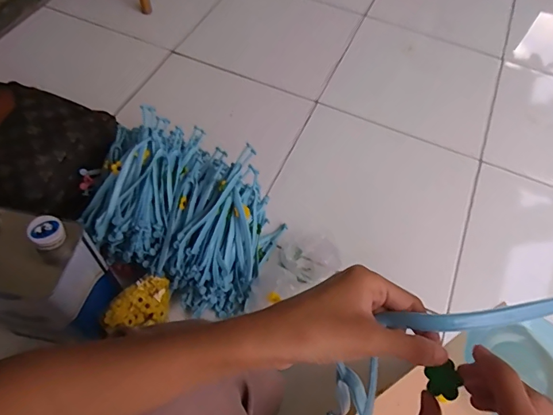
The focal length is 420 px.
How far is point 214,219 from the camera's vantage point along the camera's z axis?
2.213 ft

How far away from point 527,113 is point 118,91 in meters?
1.07

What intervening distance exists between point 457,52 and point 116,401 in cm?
121.8

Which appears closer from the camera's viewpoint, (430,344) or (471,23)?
(430,344)

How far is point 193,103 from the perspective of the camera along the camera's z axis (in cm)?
92.6

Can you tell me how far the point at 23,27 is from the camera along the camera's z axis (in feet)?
3.44

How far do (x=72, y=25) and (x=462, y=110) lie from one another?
3.308 ft

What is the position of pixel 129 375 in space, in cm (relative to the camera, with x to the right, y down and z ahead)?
(-8.7, 10.0, 25.3)

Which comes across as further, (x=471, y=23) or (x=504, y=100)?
(x=471, y=23)

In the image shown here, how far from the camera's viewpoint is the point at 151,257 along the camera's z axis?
2.250 ft

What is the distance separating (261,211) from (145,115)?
254mm

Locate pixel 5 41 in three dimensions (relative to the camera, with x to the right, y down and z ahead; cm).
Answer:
(-65.2, -39.9, 102.3)

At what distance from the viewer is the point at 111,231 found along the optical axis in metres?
0.66

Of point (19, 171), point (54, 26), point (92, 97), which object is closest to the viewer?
point (19, 171)

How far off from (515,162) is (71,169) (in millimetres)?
963

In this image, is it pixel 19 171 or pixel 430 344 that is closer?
pixel 430 344

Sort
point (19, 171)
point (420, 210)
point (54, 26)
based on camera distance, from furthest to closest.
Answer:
1. point (54, 26)
2. point (420, 210)
3. point (19, 171)

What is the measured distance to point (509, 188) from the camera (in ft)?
3.31

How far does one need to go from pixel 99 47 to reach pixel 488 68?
3.343ft

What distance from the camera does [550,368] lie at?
44.8 cm

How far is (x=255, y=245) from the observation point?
2.408ft

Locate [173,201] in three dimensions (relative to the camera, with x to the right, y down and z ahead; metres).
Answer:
(-0.166, -0.010, 0.689)

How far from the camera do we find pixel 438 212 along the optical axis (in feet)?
2.93
